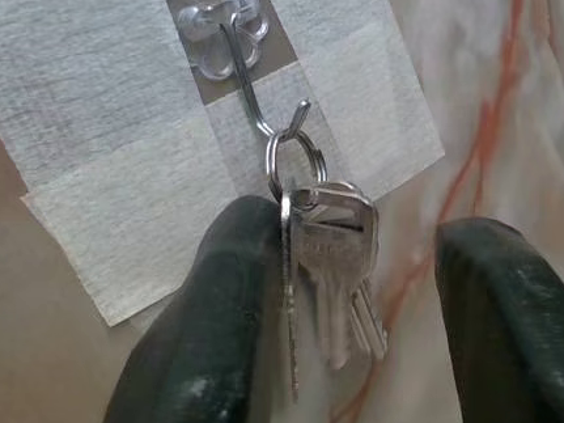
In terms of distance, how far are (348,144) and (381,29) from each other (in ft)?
0.103

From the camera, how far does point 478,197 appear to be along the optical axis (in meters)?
0.168

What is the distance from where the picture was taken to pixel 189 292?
7.7 centimetres

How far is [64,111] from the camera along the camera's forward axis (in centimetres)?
9.4

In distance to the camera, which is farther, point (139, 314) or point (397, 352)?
point (397, 352)

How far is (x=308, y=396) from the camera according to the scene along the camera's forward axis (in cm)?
13.5

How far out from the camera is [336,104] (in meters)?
0.128

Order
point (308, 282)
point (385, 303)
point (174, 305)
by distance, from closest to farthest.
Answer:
point (174, 305)
point (308, 282)
point (385, 303)

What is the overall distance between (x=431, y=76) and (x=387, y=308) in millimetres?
67

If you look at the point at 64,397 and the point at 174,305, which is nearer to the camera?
the point at 174,305

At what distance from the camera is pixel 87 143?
9.7cm

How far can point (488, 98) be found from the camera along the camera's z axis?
0.165 metres

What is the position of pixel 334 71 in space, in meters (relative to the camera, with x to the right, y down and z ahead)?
(0.012, -0.034, 0.126)

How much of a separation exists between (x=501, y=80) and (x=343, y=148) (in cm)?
7.4

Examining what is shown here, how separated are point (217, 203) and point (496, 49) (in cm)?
10.9

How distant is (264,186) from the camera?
0.388 ft

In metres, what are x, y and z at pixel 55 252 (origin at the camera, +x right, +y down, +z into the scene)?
(-0.040, 0.007, 0.096)

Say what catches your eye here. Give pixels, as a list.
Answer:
- thin wire hook (257, 98)
